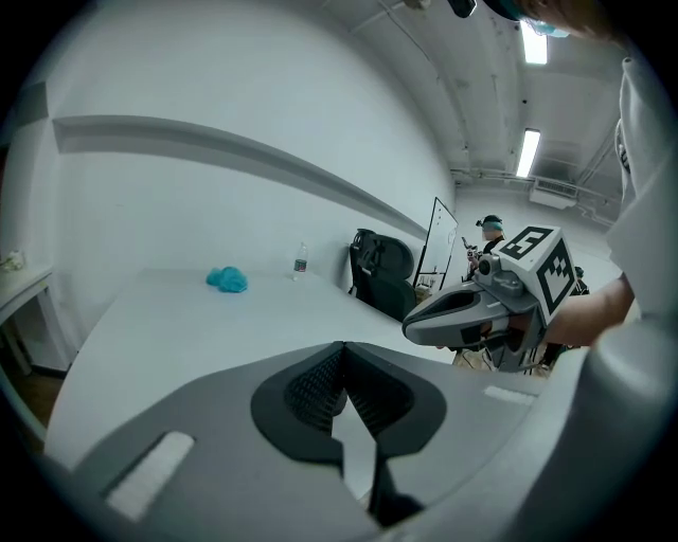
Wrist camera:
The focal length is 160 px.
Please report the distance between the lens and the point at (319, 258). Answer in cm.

About 132.5 centimeters

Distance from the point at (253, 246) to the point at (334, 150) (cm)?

About 86.8 centimeters

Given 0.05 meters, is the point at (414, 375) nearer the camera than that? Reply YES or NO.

NO

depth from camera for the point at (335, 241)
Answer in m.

About 1.398 meters

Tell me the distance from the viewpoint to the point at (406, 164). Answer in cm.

About 160.8 centimeters

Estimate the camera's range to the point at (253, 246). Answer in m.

About 0.937 meters

